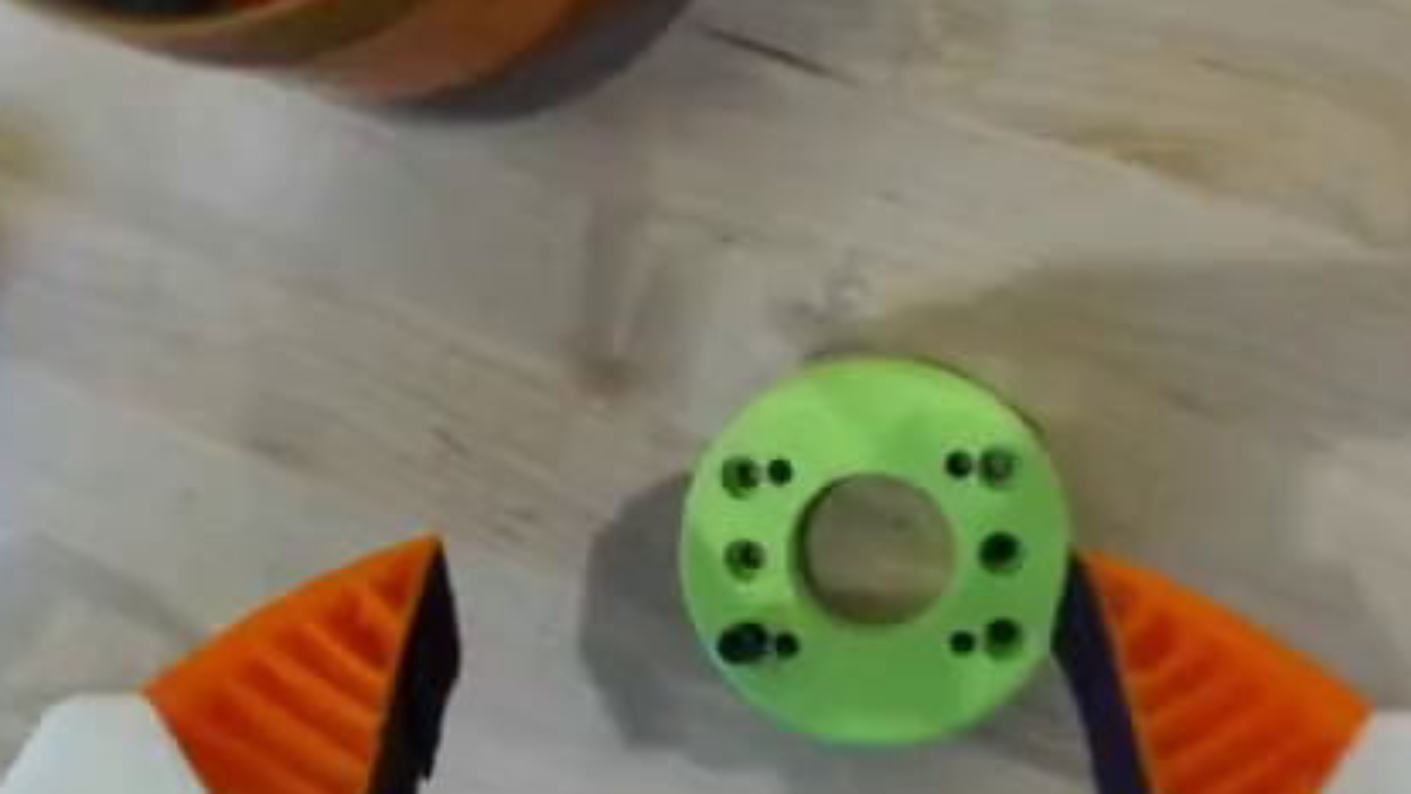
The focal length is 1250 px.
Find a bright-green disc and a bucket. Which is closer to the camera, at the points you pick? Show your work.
Bright-green disc: pixel (853, 679), depth ≈ 28.4 cm
Bucket: pixel (461, 28), depth ≈ 25.0 cm
Compare the depths: 25.0 < 28.4
Closer: bucket
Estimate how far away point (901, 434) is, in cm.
27.8
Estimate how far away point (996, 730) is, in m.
0.299
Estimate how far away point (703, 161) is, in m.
0.301
